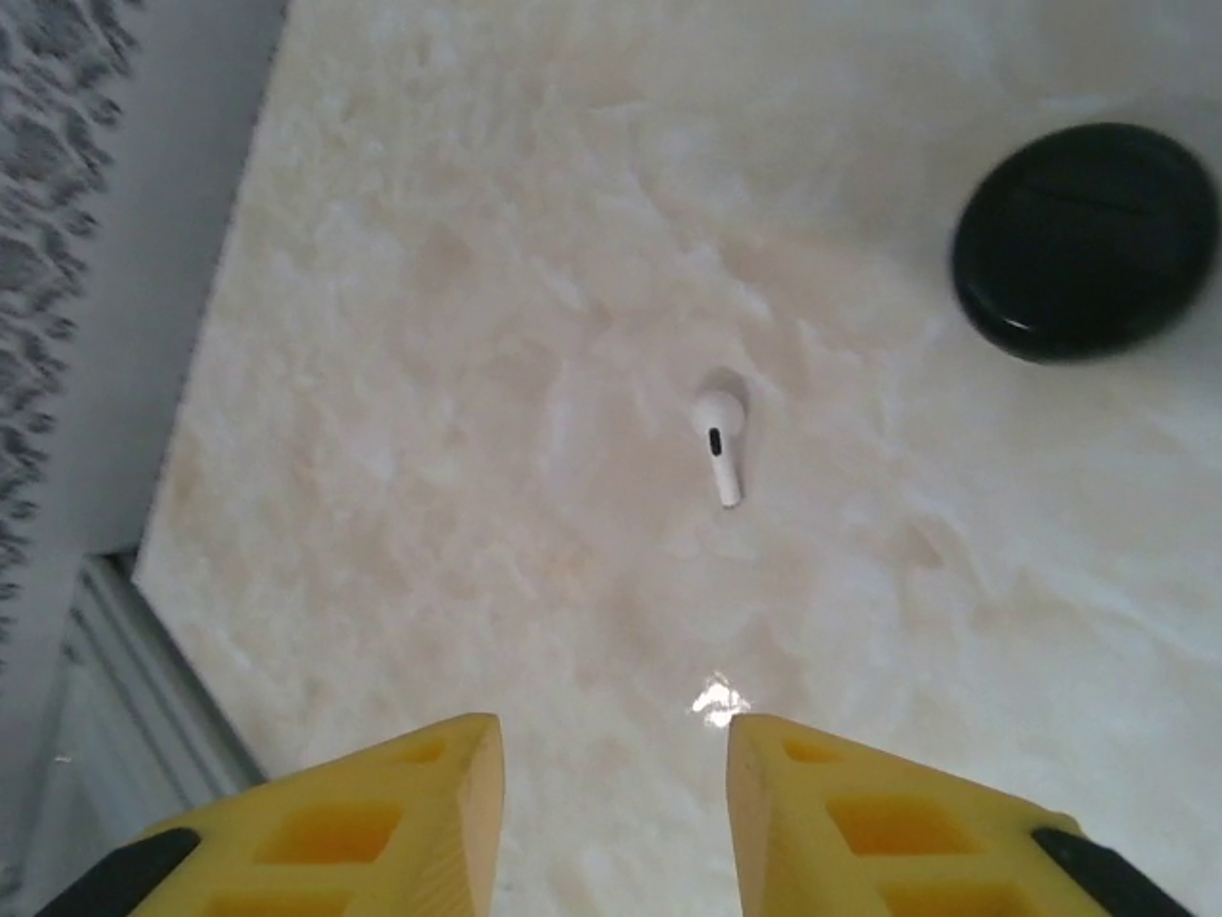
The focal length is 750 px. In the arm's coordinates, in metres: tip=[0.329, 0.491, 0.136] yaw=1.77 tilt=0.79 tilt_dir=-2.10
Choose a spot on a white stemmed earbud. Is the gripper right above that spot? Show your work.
White stemmed earbud: at (718, 440)
Going straight down, the gripper lands at: (899, 621)
Offset right in the picture ~ -0.043 m
Offset up in the picture ~ 0.048 m
Picture right, in the arm's axes = (cos(yaw), sin(yaw)) = (cos(1.77), sin(1.77)) = (-0.198, 0.980)
Picture up, in the arm's axes = (-sin(yaw), cos(yaw)) = (-0.980, -0.198)
Move = offset right * picture right + offset up * picture up = -0.043 * (-0.198, 0.980) + 0.048 * (-0.980, -0.198) = (-0.039, -0.052) m
New position = tip + move = (0.329, 0.491) + (-0.039, -0.052) = (0.290, 0.439) m
Length of the move = sqrt((-0.039)**2 + (-0.052)**2) = 0.065 m
Lined up (within 0.02 m)? 0.065 >= 0.02, so no
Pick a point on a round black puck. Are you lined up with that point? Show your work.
Round black puck: at (1085, 239)
Going straight down, the gripper lands at: (899, 621)
Offset right in the picture ~ 0.044 m
Offset up in the picture ~ 0.083 m
Picture right, in the arm's axes = (cos(yaw), sin(yaw)) = (cos(1.77), sin(1.77)) = (-0.198, 0.980)
Picture up, in the arm's axes = (-sin(yaw), cos(yaw)) = (-0.980, -0.198)
Move = offset right * picture right + offset up * picture up = 0.044 * (-0.198, 0.980) + 0.083 * (-0.980, -0.198) = (-0.090, 0.027) m
New position = tip + move = (0.329, 0.491) + (-0.090, 0.027) = (0.239, 0.518) m
Length of the move = sqrt((-0.090)**2 + 0.027**2) = 0.094 m
Lined up (within 0.02 m)? 0.094 >= 0.02, so no
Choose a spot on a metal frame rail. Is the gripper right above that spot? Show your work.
Metal frame rail: at (161, 692)
Going straight down, the gripper lands at: (899, 621)
Offset right in the picture ~ -0.415 m
Offset up in the picture ~ -0.080 m
Picture right, in the arm's axes = (cos(yaw), sin(yaw)) = (cos(1.77), sin(1.77)) = (-0.198, 0.980)
Picture up, in the arm's axes = (-sin(yaw), cos(yaw)) = (-0.980, -0.198)
Move = offset right * picture right + offset up * picture up = -0.415 * (-0.198, 0.980) + (-0.080) * (-0.980, -0.198) = (0.161, -0.391) m
New position = tip + move = (0.329, 0.491) + (0.161, -0.391) = (0.490, 0.100) m
Length of the move = sqrt(0.161**2 + (-0.391)**2) = 0.423 m
Lined up (within 0.02 m)? 0.423 >= 0.02, so no
